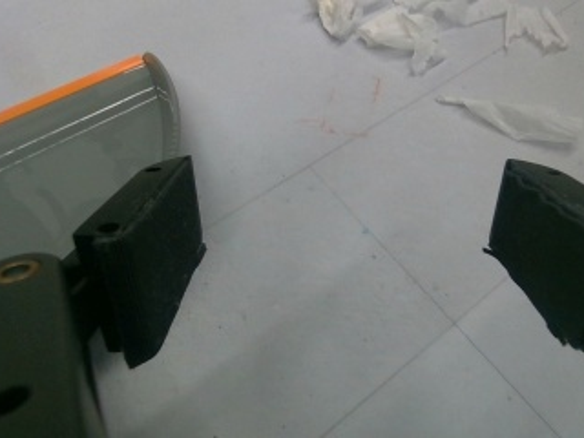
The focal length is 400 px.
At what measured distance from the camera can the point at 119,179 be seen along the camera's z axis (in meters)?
0.19

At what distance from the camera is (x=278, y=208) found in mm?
177

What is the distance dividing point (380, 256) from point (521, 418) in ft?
0.24

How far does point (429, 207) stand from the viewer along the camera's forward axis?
169mm

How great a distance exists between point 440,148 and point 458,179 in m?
0.02

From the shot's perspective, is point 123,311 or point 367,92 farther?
point 367,92

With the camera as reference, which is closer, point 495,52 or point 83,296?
point 83,296

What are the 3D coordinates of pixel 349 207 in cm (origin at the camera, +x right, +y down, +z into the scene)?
(2.6, -0.5, 17.3)

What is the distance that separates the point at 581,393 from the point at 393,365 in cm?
6.4

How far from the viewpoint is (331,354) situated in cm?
14.4

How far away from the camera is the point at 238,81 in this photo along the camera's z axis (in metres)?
0.22

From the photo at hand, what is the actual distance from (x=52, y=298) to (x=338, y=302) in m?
0.10

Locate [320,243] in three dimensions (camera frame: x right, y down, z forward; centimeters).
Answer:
(1.2, 1.0, 16.6)

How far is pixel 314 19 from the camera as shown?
24.0 centimetres

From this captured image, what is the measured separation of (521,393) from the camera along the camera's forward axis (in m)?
0.13

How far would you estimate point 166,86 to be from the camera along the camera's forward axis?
0.20 m

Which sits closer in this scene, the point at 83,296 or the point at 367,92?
the point at 83,296

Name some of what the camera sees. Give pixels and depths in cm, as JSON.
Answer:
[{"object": "dustpan", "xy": [37, 156], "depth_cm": 20.3}]
